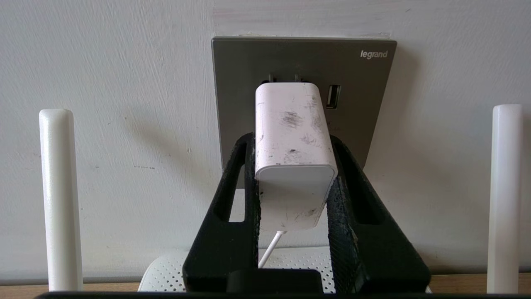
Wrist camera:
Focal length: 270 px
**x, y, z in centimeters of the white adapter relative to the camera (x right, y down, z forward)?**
(1.0, 0.5, 9.6)

